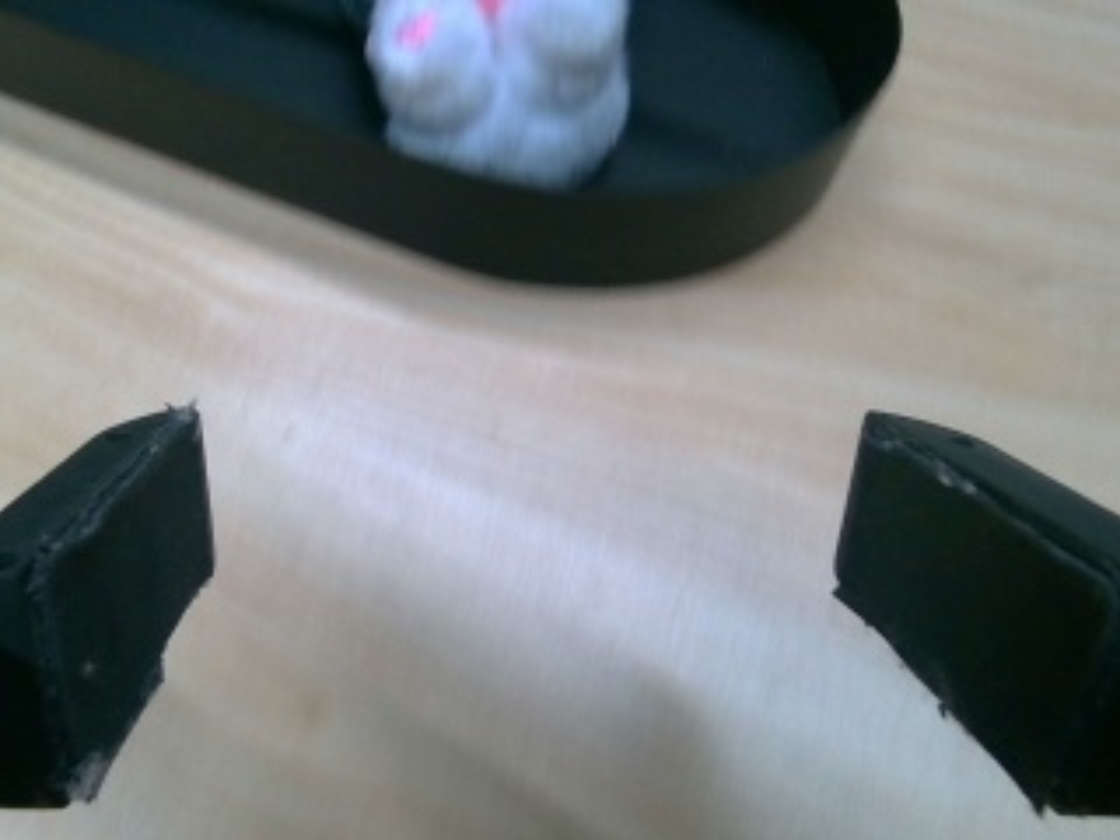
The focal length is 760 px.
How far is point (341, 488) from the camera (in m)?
0.143
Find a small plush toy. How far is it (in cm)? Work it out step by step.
Position in the image: (502, 71)
Edge pixels: (379, 94), (628, 94)
Span in the image = 628 − 379 = 249 px
Physical span ≈ 5.7 cm
Depth = focal length × physical span ÷ span in the image = 760 × 5.7 ÷ 249 = 17.4 cm
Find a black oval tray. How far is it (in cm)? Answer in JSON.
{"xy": [43, 47], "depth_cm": 17.9}
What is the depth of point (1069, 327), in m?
0.168
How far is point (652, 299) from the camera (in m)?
0.169
